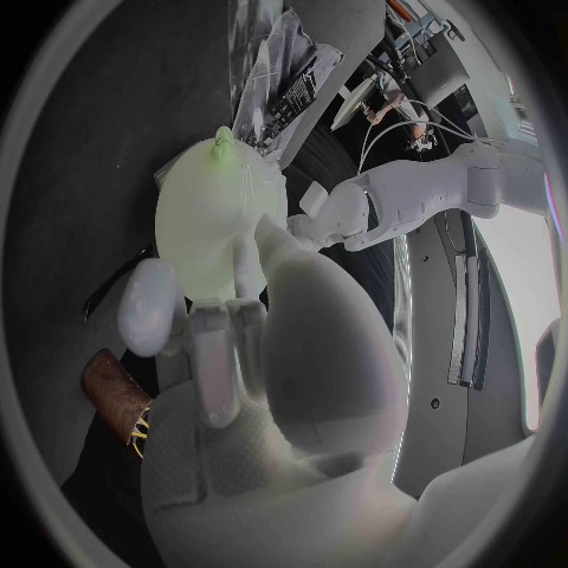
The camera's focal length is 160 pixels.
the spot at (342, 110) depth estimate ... 88.2 cm.
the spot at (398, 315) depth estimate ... 118.0 cm.
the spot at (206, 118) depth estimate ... 13.2 cm.
